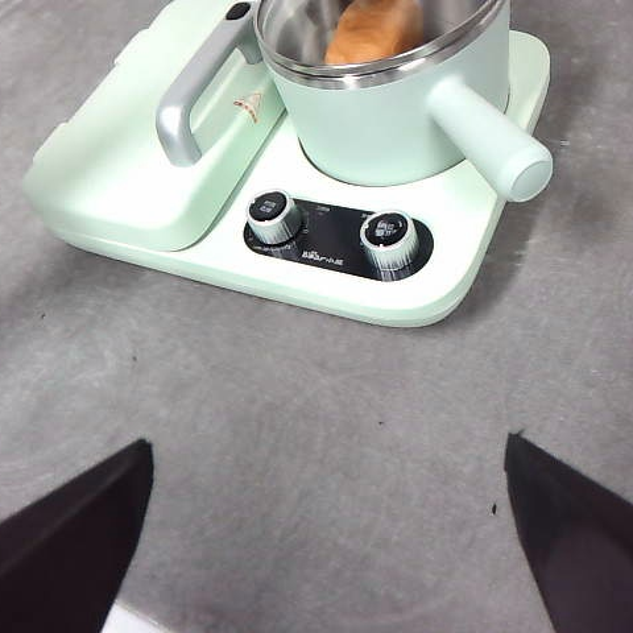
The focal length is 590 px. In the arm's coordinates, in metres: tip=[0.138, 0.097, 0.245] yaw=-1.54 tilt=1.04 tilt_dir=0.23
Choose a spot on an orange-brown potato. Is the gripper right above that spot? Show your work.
Orange-brown potato: at (377, 29)
Going straight down, the gripper lands: below the picture
Offset right in the picture: about 0.004 m
Offset up in the picture: about 0.298 m
Picture right, in the arm's axes = (cos(yaw), sin(yaw)) = (cos(-1.54), sin(-1.54)) = (0.031, -1.000)
Picture up, in the arm's axes = (-sin(yaw), cos(yaw)) = (1.000, 0.031)
Move = offset right * picture right + offset up * picture up = 0.004 * (0.031, -1.000) + 0.298 * (1.000, 0.031) = (0.298, 0.005) m
Target = tip + move = (0.138, 0.097) + (0.298, 0.005) = (0.436, 0.102) m
Length of the move = sqrt(0.298^2 + 0.005^2) = 0.298 m
Lined up (within 0.02 m)? 0.298 >= 0.02, so no
